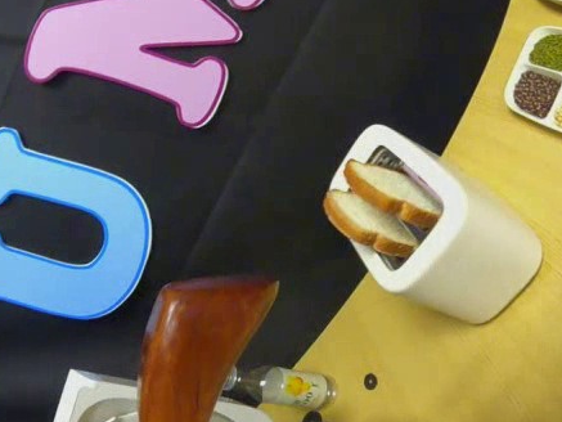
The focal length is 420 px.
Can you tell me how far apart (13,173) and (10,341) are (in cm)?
34.4

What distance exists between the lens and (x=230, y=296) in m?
0.097

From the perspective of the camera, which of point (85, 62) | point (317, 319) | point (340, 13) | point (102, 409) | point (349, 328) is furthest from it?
point (317, 319)

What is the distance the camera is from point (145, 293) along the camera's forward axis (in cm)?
64.1

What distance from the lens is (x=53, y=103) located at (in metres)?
0.498

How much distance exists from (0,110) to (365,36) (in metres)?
0.557

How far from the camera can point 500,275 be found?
35.6cm

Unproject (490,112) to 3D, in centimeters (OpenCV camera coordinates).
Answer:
(30.7, -16.3, 51.4)

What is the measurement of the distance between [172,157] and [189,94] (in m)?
0.107

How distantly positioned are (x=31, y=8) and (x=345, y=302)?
28.34 inches

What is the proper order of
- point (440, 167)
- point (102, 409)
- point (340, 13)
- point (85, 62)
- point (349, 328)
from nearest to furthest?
point (102, 409), point (440, 167), point (85, 62), point (340, 13), point (349, 328)

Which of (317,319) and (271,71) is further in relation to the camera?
(317,319)

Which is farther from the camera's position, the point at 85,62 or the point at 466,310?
the point at 85,62

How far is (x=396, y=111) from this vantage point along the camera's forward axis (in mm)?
628

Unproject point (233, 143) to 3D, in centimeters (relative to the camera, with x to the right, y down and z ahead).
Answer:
(-6.6, -11.2, 58.8)

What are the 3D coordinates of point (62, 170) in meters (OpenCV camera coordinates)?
(-0.312, -0.075, 0.533)

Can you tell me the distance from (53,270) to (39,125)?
0.267 metres

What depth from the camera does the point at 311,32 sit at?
21.78 inches

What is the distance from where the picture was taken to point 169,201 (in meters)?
0.593

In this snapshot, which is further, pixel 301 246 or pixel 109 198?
pixel 301 246

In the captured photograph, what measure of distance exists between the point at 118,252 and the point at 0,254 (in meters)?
0.201

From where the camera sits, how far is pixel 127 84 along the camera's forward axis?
51.7 cm

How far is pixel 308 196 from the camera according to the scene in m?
0.645
